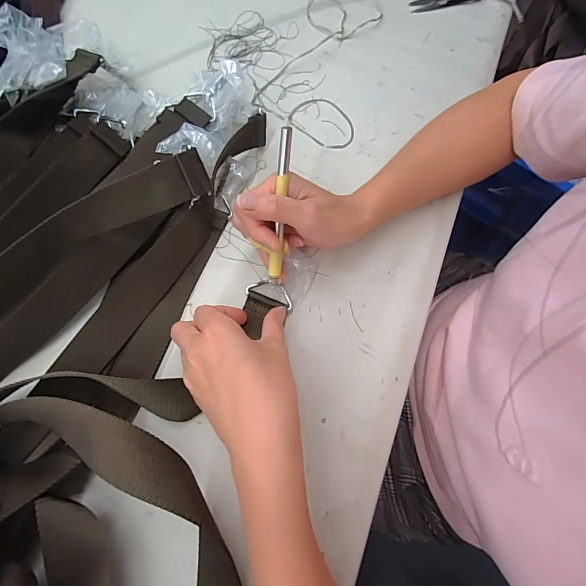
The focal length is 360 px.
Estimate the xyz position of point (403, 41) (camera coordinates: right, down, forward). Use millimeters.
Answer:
(150, -344, 493)

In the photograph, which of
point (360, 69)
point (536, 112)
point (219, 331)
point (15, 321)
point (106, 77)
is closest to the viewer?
point (219, 331)

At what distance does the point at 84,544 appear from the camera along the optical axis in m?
0.26

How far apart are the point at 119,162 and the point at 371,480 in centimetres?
38.6

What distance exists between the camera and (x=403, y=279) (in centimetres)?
37.3

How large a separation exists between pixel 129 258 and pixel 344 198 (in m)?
0.21

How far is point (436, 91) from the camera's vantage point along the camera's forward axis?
46.6 cm

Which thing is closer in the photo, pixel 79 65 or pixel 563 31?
pixel 79 65

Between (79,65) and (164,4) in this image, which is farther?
(164,4)

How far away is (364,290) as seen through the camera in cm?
36.9

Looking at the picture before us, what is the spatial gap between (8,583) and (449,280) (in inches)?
20.97

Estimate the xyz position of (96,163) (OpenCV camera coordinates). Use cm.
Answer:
(-21.0, -13.8, 36.0)

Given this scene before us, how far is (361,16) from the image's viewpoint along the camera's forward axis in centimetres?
49.6

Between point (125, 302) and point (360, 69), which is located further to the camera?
point (360, 69)

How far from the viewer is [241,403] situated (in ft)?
0.77

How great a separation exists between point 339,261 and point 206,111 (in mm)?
225

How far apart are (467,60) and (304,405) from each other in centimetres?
49.0

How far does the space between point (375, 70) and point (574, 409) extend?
428 millimetres

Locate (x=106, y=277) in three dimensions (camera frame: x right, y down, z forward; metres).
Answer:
(-0.180, -0.015, 0.332)

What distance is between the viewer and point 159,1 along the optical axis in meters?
0.47

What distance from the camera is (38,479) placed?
0.25 meters

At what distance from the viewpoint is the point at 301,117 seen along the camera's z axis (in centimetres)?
43.7

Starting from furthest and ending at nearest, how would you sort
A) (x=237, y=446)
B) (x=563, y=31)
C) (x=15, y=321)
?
(x=563, y=31) > (x=15, y=321) > (x=237, y=446)
